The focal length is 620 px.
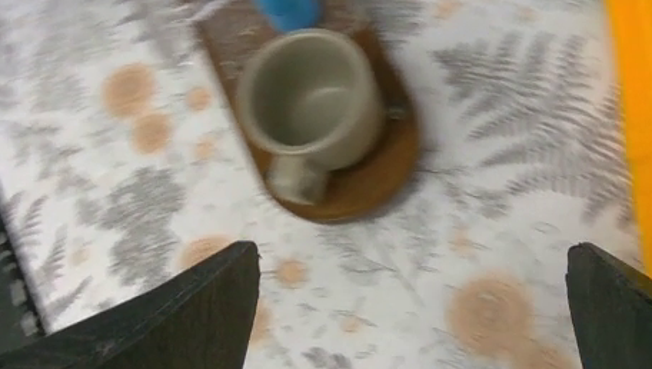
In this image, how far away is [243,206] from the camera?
0.393 meters

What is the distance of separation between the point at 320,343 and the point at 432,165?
0.120 m

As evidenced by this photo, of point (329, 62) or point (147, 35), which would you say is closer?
point (329, 62)

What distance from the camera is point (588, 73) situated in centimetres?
34.3

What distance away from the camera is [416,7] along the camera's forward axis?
393mm

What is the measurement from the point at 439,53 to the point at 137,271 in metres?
0.232

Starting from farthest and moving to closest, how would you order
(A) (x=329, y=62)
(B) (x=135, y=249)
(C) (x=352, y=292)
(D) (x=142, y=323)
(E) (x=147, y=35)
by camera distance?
(E) (x=147, y=35)
(B) (x=135, y=249)
(C) (x=352, y=292)
(A) (x=329, y=62)
(D) (x=142, y=323)

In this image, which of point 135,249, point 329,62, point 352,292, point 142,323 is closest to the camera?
point 142,323

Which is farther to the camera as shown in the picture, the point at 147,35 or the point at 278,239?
the point at 147,35

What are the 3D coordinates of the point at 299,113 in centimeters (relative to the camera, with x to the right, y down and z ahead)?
(-1.3, -3.9, 34.8)

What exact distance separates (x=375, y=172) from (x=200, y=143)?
0.440 feet

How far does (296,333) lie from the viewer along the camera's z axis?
0.359m

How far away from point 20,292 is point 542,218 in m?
0.333

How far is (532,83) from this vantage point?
1.158ft

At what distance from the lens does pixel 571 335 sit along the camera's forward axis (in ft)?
1.008

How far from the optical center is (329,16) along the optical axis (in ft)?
1.222

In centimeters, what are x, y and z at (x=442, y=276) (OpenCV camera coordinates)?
(6.5, 5.1, 33.9)

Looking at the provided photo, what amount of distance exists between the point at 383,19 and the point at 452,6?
0.148 feet

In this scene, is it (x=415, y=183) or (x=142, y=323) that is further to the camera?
(x=415, y=183)

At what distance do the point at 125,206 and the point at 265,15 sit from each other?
0.157 metres

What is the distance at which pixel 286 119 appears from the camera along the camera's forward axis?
0.343m

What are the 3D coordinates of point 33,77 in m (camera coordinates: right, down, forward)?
(-0.210, -0.078, 0.482)

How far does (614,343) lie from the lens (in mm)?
109
